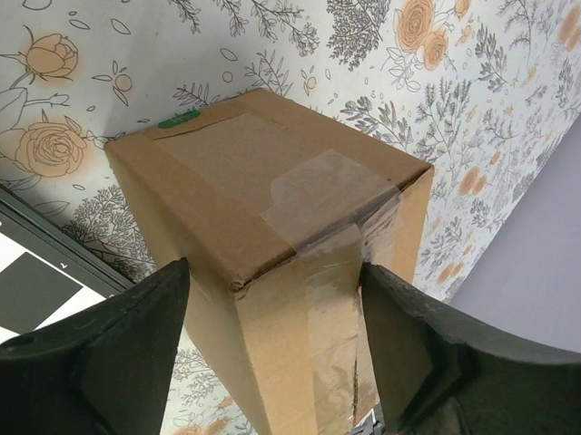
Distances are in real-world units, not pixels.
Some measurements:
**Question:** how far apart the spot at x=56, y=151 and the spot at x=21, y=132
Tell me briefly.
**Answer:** That's roughly 0.6 inches.

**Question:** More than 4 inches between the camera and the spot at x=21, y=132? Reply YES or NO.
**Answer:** YES

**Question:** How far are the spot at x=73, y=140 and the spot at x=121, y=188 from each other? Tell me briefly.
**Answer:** Straight line: 1.3 inches.

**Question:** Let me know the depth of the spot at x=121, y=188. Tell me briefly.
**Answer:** That's 7.9 inches.

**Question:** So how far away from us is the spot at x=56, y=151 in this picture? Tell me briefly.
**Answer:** 6.8 inches.

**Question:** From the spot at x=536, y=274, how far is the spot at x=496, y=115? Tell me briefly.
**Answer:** Around 13.6 inches.

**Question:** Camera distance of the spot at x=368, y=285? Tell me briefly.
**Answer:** Maybe 5.5 inches.

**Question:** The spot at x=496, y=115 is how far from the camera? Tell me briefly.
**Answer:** Its depth is about 17.6 inches.

